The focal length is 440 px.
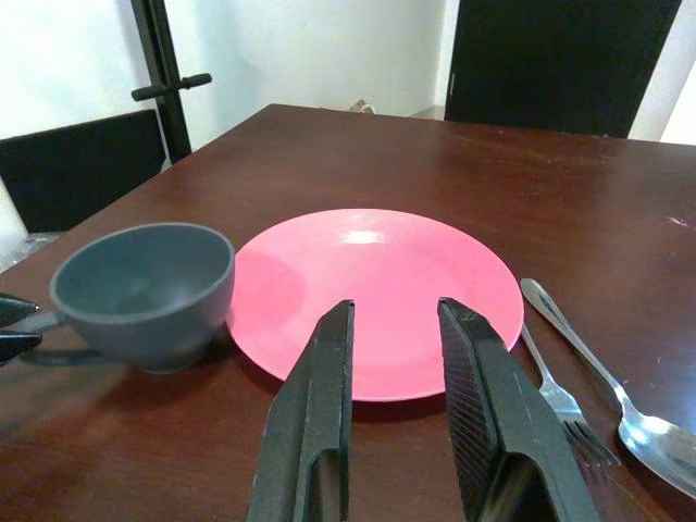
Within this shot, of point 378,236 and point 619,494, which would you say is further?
point 378,236

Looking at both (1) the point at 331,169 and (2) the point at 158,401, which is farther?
(1) the point at 331,169

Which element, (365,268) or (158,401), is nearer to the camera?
(158,401)

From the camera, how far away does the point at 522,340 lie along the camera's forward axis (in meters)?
0.306

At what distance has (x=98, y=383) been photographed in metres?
0.271

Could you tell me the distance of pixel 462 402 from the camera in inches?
3.21

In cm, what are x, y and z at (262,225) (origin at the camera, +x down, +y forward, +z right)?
(-3.1, 43.8, -8.8)

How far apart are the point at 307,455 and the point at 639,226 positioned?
1.636 ft

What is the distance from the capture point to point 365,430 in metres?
0.247

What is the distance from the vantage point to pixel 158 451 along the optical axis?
235 mm

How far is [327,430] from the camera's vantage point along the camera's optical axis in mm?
66

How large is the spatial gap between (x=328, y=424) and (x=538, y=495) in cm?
3.2

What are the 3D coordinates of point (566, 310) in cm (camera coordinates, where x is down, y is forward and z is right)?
(4.2, 33.6, 16.9)

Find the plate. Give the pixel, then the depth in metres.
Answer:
(374, 294), 0.343 metres

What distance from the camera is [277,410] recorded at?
2.83 inches

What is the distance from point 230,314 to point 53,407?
0.115 m

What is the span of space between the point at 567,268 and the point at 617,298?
0.160ft

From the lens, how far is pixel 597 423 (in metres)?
0.253
